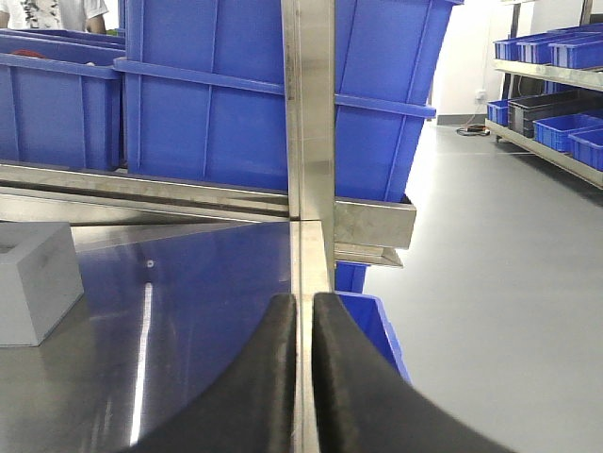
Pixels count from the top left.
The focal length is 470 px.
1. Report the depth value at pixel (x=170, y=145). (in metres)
Approx. 0.716 metres.
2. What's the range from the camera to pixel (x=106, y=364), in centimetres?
Approx. 37.8 centimetres.
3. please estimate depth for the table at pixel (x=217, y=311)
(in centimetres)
Approx. 44.7 centimetres.
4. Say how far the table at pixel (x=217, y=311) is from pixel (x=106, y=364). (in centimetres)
Approx. 10.6 centimetres.
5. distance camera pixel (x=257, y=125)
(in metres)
Approx. 0.703 metres.
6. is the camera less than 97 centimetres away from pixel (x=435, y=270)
No.
